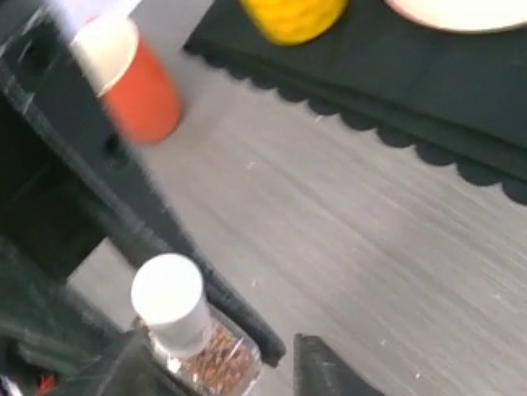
toward the bottle seen at (208,354), the camera-relative depth direction for the orange cup seen at (125,73): closer
toward the orange cup seen at (125,73), the camera-relative depth direction for the cap seen at (169,301): farther
the on-screen vertical direction for getting the orange cup seen at (125,73) to the cap seen at (169,301) is down
